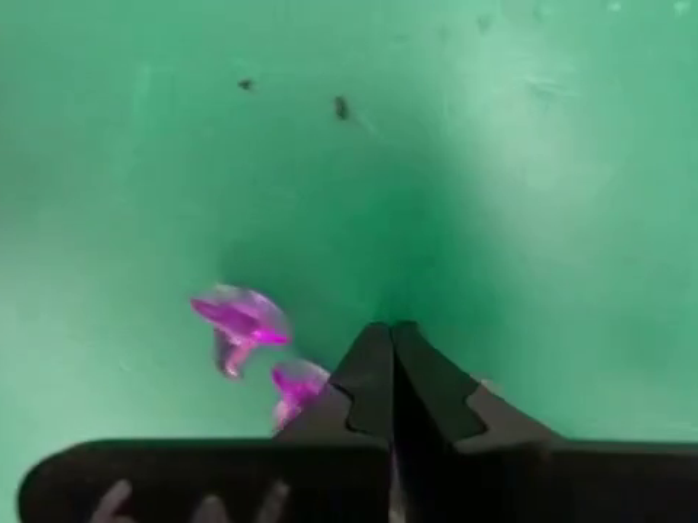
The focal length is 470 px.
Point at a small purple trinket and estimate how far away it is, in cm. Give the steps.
Pixel: (246, 318)
Endpoints: (214, 338), (277, 307)
Span in pixels = sqrt((277 - 214)^2 + (338 - 307)^2) = 70 px
Actual span: about 1.8 cm
Depth = focal length * actual span / span in pixels = 470 * 1.8 / 70 = 12.1 cm
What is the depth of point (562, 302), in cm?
10.3
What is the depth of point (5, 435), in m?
0.13
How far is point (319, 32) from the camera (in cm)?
9.6
